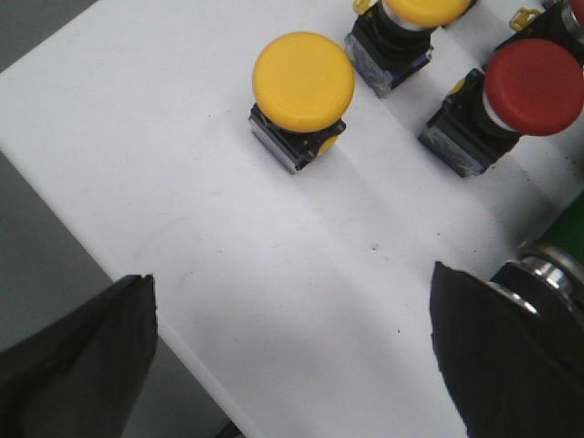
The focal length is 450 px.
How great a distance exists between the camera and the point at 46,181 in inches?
8.90

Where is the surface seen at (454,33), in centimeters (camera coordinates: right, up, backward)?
(9.1, 9.3, -25.3)

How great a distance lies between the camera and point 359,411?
0.708 feet

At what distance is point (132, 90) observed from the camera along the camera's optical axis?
237 mm

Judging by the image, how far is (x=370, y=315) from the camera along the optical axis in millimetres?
224

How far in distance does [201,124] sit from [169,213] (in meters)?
0.050

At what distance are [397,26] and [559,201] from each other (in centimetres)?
13.4

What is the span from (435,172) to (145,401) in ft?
0.602

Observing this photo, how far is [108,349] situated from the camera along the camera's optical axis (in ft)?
0.281

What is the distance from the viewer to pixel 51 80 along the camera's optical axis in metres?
0.235

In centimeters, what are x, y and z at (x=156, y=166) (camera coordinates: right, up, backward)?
(-7.0, 1.7, -23.1)

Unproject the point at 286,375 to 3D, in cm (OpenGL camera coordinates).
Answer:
(-0.3, -8.5, -21.7)

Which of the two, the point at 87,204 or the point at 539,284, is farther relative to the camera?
the point at 87,204

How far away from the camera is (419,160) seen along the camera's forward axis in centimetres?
24.0

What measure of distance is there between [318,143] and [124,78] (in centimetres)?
11.5

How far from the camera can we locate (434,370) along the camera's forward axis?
0.221 meters

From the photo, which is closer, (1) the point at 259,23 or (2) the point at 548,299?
(2) the point at 548,299

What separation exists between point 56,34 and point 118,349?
0.692 ft

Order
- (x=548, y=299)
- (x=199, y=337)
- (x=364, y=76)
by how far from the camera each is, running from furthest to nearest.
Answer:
(x=364, y=76) → (x=199, y=337) → (x=548, y=299)

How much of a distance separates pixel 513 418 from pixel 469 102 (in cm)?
15.2

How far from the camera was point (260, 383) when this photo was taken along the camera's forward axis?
0.706 ft

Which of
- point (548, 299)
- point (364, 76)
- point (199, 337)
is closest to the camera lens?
point (548, 299)

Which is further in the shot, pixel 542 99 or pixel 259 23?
pixel 259 23
